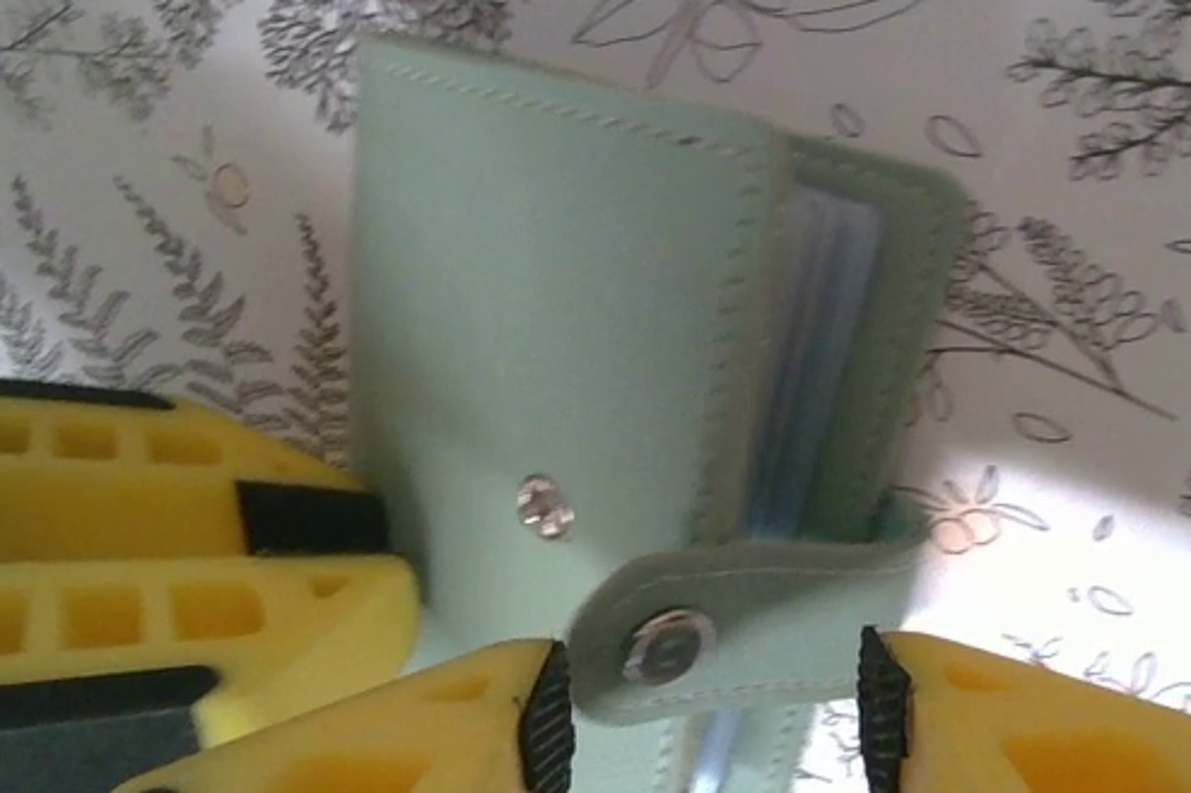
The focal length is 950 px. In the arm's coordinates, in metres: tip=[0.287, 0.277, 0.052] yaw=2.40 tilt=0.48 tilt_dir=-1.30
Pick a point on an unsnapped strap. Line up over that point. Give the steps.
Unsnapped strap: at (746, 623)
Going straight down, the gripper lands at: (757, 623)
Offset right in the image ≈ -0.001 m
Offset up in the image ≈ 0.000 m
Image right, in the arm's axes = (cos(yaw), sin(yaw)) = (cos(2.40), sin(2.40)) = (-0.737, 0.675)
Image up, in the arm's axes = (-sin(yaw), cos(yaw)) = (-0.675, -0.737)
Move = offset right · image right + offset up · image up = -0.001 · (-0.737, 0.675) + 0.000 · (-0.675, -0.737) = (0.001, -0.001) m
Target = tip + move = (0.287, 0.277) + (0.001, -0.001) = (0.288, 0.276) m
Distance to move = √(0.001² + (-0.001)²) = 0.001 m
Already lined up (within 0.02 m)? 0.001 < 0.02, so yes
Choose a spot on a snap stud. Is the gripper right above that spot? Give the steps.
Snap stud: at (546, 509)
Going straight down, the gripper lands at: (757, 623)
Offset right in the image ≈ -0.029 m
Offset up in the image ≈ 0.007 m
Image right, in the arm's axes = (cos(yaw), sin(yaw)) = (cos(2.40), sin(2.40)) = (-0.737, 0.675)
Image up, in the arm's axes = (-sin(yaw), cos(yaw)) = (-0.675, -0.737)
Move = offset right · image right + offset up · image up = -0.029 · (-0.737, 0.675) + 0.007 · (-0.675, -0.737) = (0.017, -0.025) m
Target = tip + move = (0.287, 0.277) + (0.017, -0.025) = (0.304, 0.252) m
Distance to move = √(0.017² + (-0.025)²) = 0.030 m
Lined up (within 0.02 m)? 0.030 ≥ 0.02, so no
